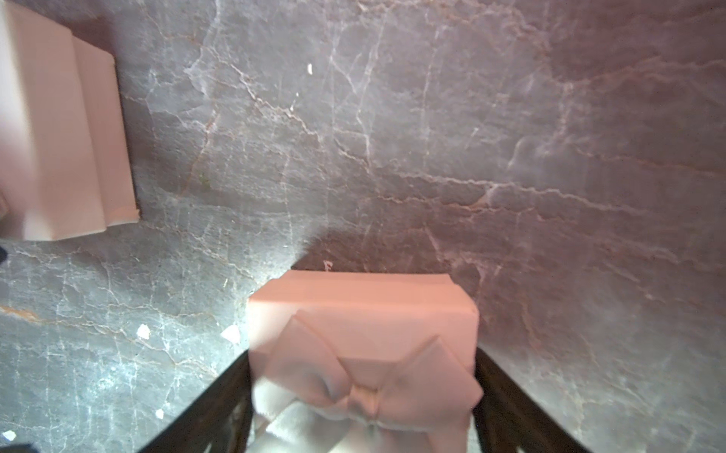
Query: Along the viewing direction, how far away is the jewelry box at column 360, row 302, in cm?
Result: The depth is 8.0cm.
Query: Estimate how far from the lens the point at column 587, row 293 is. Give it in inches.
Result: It's about 4.2in away.
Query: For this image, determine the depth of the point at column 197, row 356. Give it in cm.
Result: It's roughly 13.0cm from the lens.
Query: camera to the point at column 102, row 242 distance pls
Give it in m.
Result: Depth: 0.127m.
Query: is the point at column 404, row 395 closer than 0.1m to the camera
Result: Yes
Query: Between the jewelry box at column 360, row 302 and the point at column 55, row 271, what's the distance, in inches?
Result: Roughly 6.6in.
